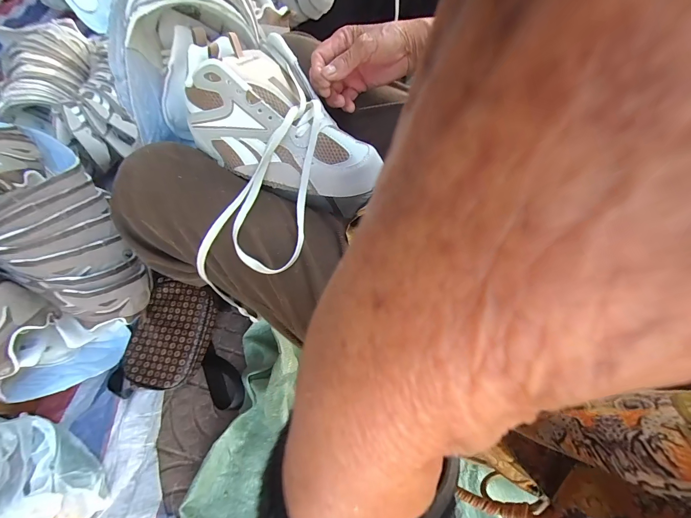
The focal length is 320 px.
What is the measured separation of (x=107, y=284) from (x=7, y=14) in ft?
3.375

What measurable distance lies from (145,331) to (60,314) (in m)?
0.139

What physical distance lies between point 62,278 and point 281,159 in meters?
0.445

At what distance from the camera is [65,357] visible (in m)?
0.613

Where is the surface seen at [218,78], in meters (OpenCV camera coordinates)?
(-0.125, -0.177, 0.316)

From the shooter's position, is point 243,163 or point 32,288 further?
point 32,288

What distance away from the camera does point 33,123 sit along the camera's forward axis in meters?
0.773

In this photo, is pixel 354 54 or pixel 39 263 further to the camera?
pixel 39 263

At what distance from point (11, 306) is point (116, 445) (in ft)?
1.015

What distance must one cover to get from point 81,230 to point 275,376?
16.27 inches

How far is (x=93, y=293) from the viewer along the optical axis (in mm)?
540

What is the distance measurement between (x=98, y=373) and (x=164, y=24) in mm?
614

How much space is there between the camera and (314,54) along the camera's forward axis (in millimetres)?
366

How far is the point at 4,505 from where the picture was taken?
0.494 metres

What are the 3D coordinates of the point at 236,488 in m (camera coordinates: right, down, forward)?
(-0.197, 0.417, 0.584)

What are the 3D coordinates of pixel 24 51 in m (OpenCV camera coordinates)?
(-0.748, -0.483, 0.751)

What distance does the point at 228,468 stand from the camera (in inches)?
23.30

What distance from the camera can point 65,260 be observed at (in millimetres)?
521

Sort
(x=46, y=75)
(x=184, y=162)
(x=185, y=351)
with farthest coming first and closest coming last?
(x=46, y=75) → (x=185, y=351) → (x=184, y=162)

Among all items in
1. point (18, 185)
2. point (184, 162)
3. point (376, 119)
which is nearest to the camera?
point (184, 162)

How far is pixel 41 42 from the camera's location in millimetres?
763

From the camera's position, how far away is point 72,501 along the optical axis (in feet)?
1.765

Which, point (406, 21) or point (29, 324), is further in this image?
point (29, 324)
